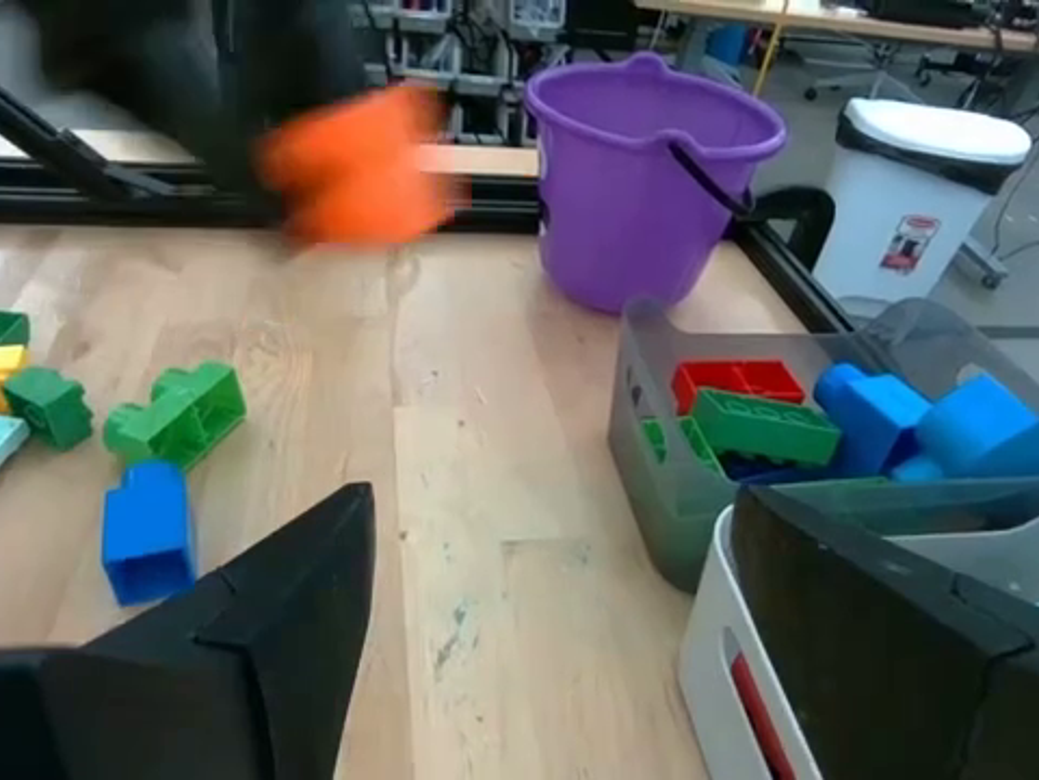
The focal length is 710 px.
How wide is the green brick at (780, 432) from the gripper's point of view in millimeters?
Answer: About 26 mm.
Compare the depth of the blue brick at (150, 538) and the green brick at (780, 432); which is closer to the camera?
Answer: The blue brick, by the look of it.
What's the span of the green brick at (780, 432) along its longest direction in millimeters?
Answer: Approximately 69 mm.
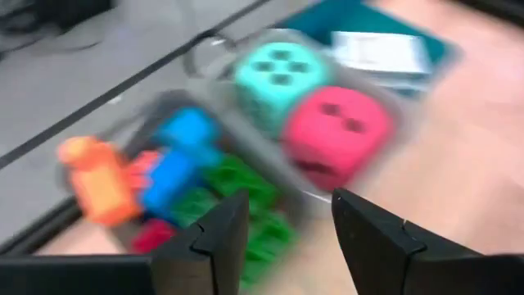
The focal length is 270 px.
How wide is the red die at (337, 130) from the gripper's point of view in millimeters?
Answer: About 97 mm.
